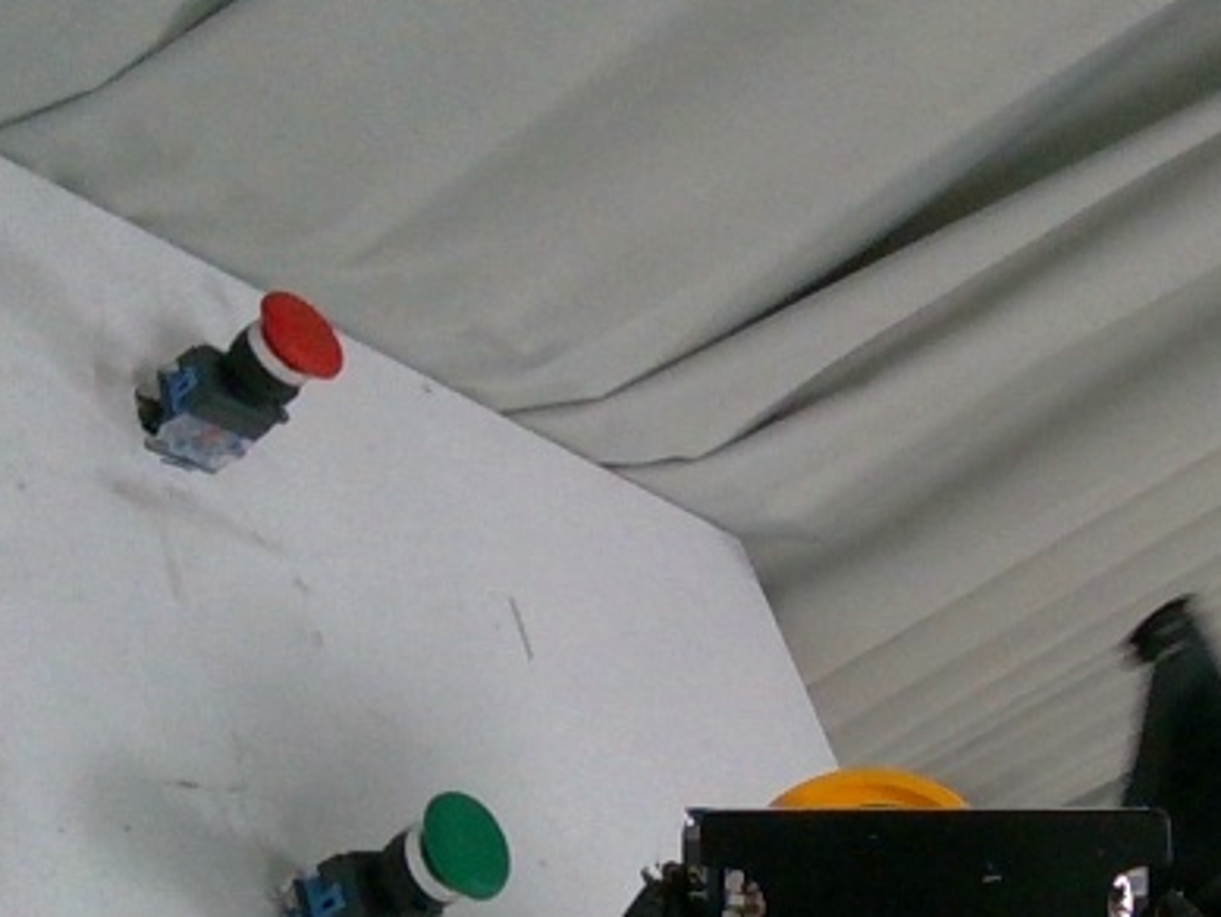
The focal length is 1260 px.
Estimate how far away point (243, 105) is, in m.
0.484
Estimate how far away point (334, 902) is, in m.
0.410
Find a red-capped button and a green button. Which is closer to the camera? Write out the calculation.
Red-capped button: pixel (299, 337), depth ≈ 47.0 cm
Green button: pixel (466, 855), depth ≈ 40.2 cm
Compare the depths: 40.2 < 47.0
Closer: green button
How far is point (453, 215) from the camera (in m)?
0.581
